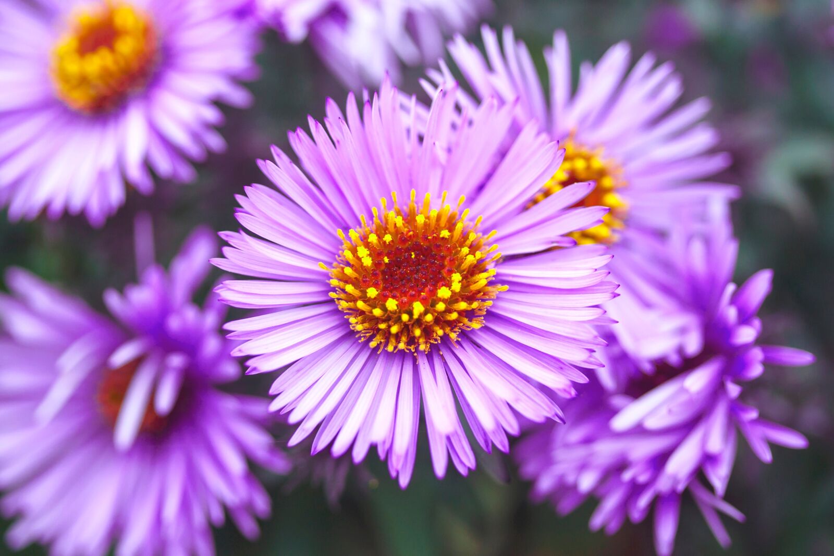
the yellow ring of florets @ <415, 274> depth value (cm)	8.4
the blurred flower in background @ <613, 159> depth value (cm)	9.3
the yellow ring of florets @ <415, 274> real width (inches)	0.6
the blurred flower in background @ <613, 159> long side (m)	0.036
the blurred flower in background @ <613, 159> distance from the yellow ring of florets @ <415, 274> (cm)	2.5
